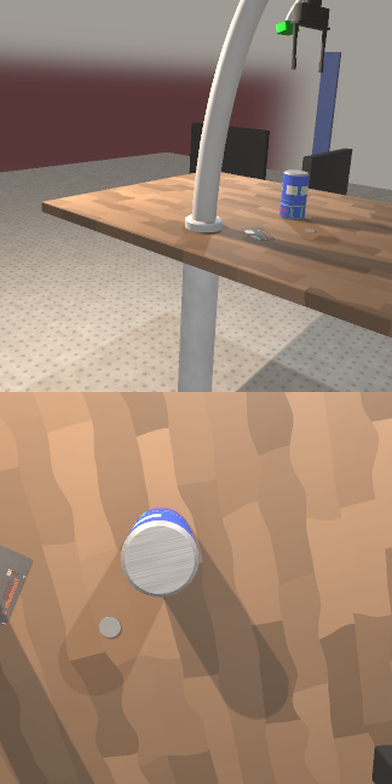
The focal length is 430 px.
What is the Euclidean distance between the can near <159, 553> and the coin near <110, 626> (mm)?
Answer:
173
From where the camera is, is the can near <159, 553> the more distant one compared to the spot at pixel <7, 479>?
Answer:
no
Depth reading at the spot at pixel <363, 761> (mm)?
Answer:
568
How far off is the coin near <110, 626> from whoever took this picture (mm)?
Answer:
492
